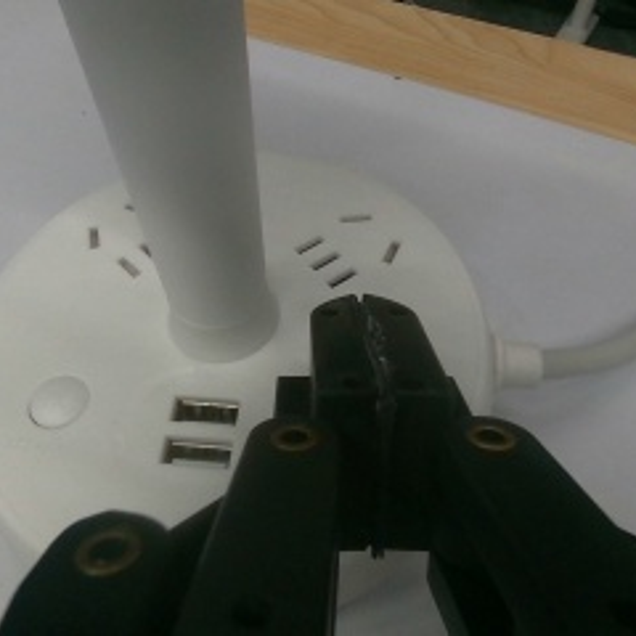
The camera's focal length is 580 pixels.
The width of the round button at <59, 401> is 0.5 in.
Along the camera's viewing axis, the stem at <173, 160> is 3.3 in out.
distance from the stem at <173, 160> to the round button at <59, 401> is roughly 2.4 in
